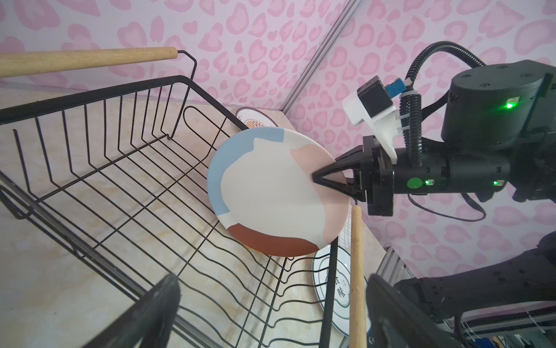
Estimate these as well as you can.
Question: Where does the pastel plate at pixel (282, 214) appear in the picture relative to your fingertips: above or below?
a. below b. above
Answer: b

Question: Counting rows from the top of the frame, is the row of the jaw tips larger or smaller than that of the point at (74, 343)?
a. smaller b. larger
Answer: a

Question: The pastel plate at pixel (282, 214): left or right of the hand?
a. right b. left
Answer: a

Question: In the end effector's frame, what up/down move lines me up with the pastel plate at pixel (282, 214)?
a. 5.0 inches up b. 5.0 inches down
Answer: b

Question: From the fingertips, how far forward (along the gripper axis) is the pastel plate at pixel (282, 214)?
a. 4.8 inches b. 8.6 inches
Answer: b

